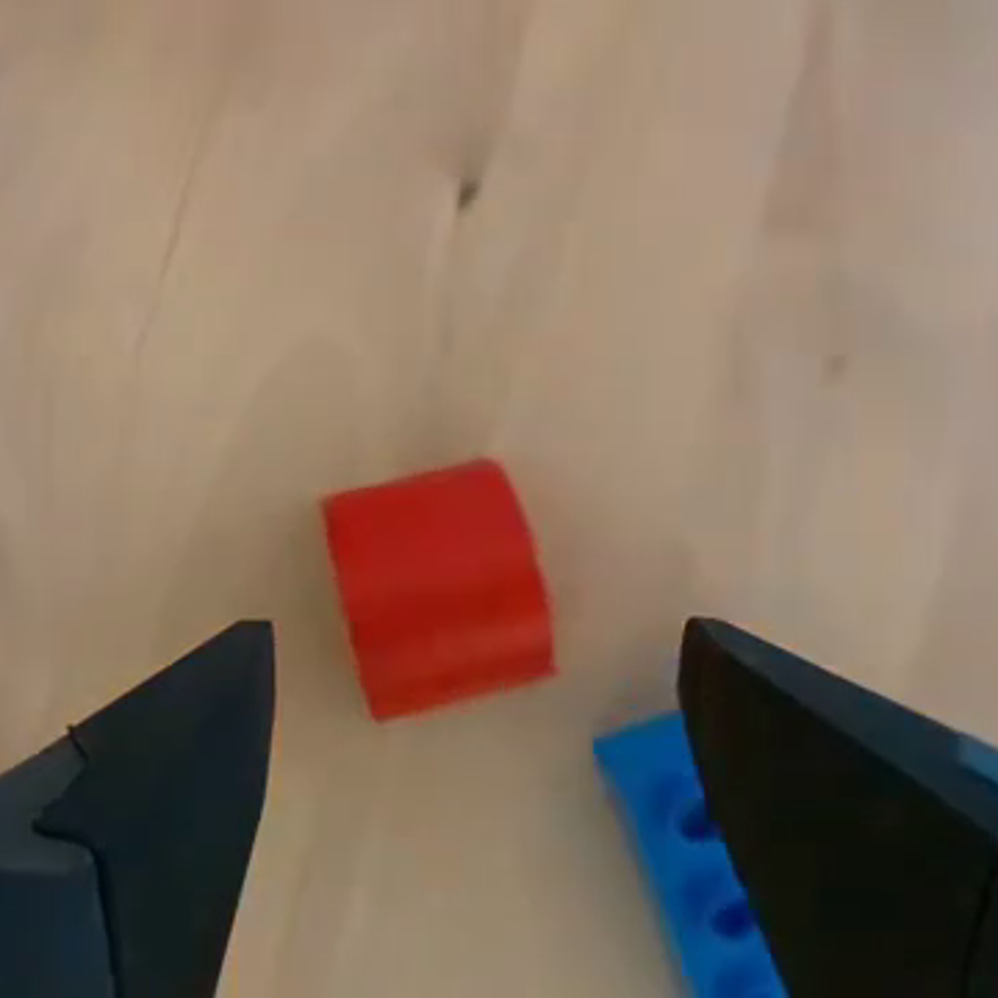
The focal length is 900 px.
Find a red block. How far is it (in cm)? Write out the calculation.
Pixel: (442, 586)
Edge pixels: (413, 474), (469, 698)
Apparent size = √((469 - 413)² + (698 - 474)²) = 231 px
Actual size ≈ 3.8 cm
Depth = focal length × actual size / apparent size = 900 × 3.8 / 231 = 14.8 cm
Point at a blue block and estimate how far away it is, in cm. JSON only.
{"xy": [683, 858], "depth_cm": 15.1}
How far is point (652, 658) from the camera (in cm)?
17.0
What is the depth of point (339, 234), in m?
0.160
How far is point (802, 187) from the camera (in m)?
0.172
